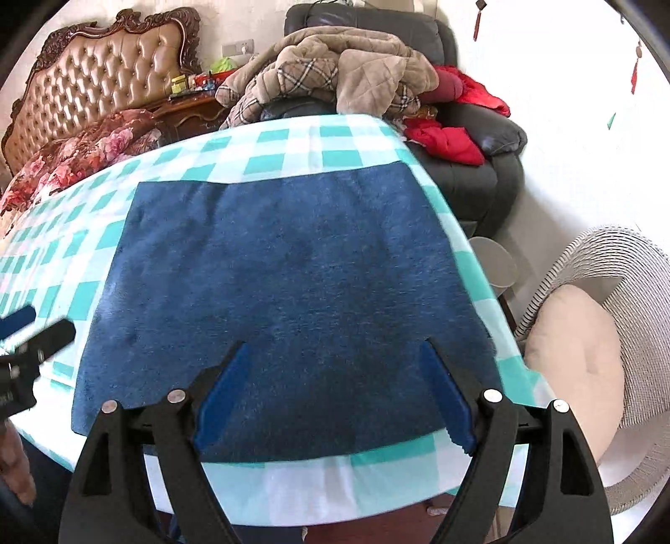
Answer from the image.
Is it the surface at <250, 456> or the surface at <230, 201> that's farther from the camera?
the surface at <230, 201>
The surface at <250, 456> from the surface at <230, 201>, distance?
22.0 centimetres
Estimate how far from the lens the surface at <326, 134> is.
40.7 centimetres
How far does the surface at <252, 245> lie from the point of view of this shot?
20.5 centimetres
